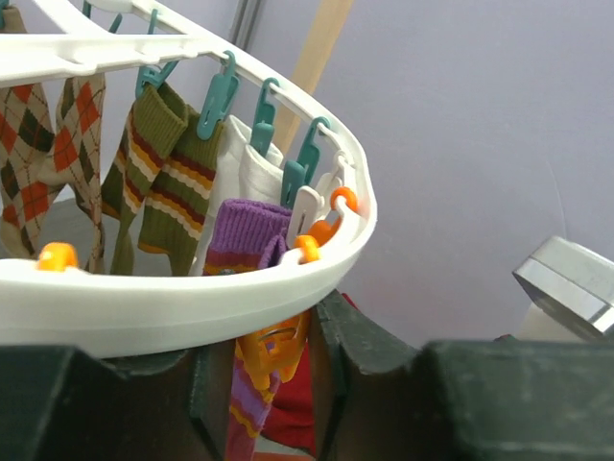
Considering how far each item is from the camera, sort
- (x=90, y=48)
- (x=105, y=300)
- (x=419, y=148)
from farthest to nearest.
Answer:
(x=419, y=148), (x=90, y=48), (x=105, y=300)

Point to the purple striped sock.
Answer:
(247, 233)

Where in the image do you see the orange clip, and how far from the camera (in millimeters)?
[273,351], 130 millimeters

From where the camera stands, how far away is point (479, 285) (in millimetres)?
596

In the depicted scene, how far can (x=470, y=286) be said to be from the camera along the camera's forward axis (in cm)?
60.5

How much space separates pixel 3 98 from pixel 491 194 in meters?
0.562

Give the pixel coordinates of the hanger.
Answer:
(110, 299)

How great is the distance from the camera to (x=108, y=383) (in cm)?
4.0

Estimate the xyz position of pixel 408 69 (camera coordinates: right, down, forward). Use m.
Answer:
(0.136, -0.218, 0.574)

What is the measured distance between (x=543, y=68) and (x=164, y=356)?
0.538m

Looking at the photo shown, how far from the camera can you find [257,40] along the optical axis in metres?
0.725

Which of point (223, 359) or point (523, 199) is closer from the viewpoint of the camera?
point (223, 359)

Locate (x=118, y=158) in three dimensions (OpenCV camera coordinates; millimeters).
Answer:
(-202, -76, 428)

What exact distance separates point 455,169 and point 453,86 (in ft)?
0.349

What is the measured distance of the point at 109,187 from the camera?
0.439 meters

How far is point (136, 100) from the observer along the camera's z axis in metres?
0.354

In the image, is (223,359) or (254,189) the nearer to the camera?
(223,359)

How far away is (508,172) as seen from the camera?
1.744 feet

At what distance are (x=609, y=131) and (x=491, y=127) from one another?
0.385ft

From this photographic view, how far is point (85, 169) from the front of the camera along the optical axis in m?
0.396
